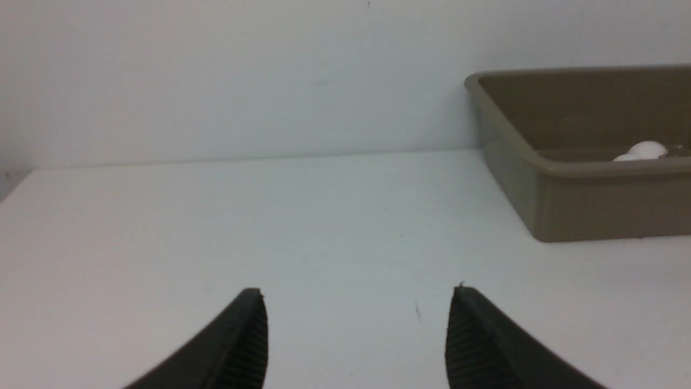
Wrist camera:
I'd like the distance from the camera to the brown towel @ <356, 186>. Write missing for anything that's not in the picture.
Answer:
missing
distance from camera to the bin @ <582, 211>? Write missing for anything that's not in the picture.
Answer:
408 millimetres
